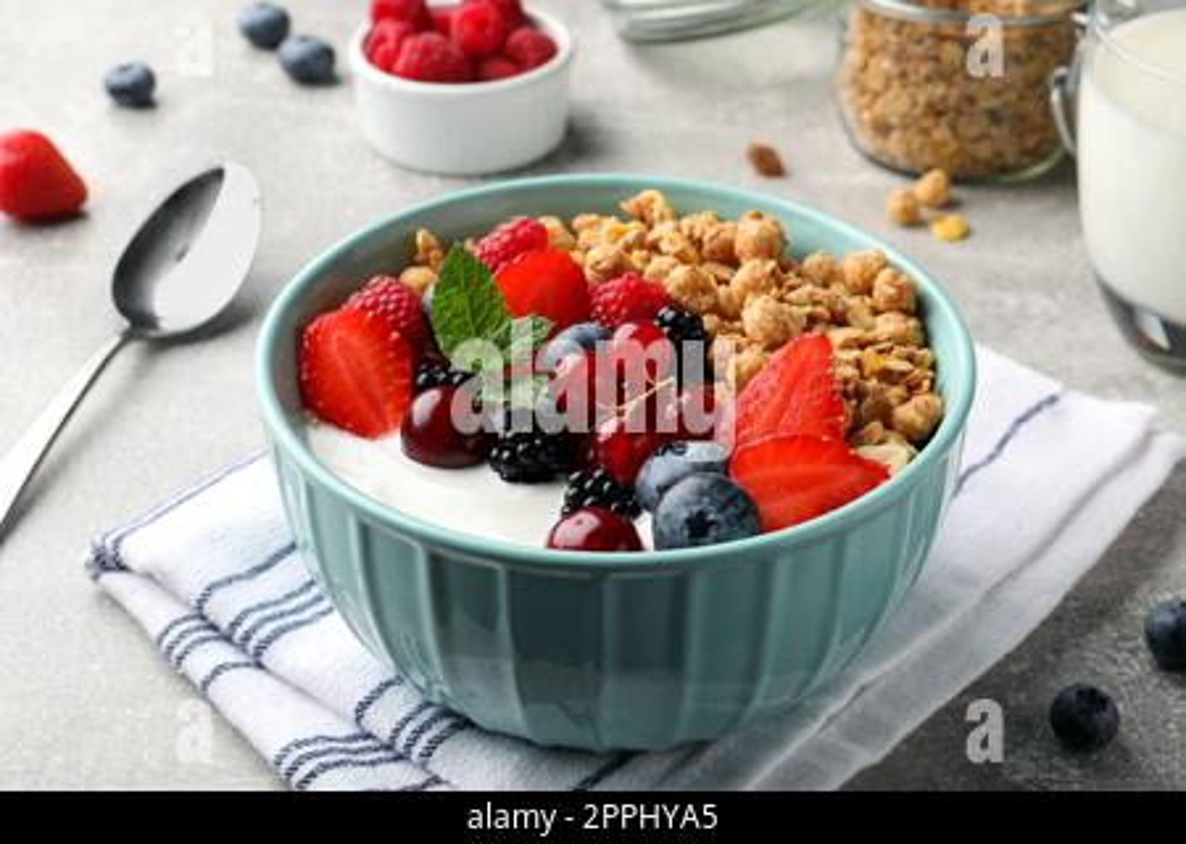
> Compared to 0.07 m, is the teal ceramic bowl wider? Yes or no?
yes
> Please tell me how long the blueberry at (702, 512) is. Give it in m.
around 0.021 m
